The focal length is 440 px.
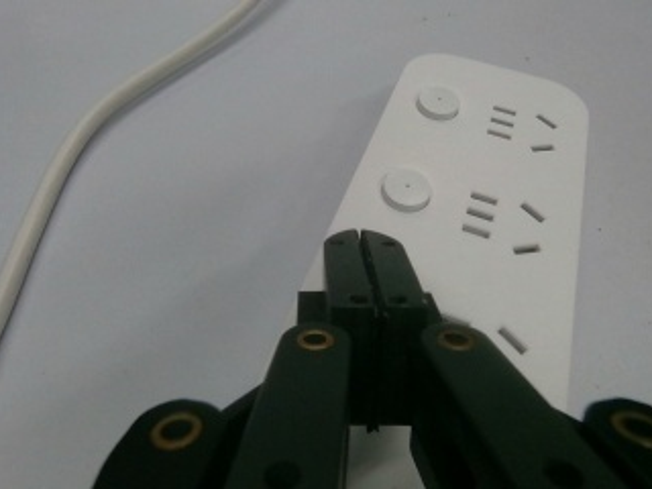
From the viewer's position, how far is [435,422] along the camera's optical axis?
68 millimetres

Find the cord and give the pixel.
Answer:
[35,223]

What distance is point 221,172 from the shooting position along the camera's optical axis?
0.174 meters

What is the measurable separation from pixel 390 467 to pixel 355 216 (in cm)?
6.7

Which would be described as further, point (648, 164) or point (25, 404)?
point (648, 164)

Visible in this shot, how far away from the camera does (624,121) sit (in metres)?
0.201

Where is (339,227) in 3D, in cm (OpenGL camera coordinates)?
(0.3, 0.4, -11.3)

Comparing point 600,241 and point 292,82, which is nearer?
point 600,241

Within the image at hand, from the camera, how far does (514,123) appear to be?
0.152 metres

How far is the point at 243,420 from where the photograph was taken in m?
0.064

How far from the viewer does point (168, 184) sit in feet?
0.557

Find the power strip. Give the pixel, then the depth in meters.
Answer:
(481, 192), 0.135 meters

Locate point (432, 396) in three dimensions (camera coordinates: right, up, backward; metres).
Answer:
(0.016, -0.023, -0.068)

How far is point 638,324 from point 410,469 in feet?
0.355

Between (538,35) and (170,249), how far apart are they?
218 millimetres

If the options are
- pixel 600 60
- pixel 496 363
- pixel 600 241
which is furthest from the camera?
pixel 600 60

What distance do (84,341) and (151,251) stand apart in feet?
0.118

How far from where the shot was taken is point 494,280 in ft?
0.387

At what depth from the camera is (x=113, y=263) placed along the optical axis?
0.490 ft
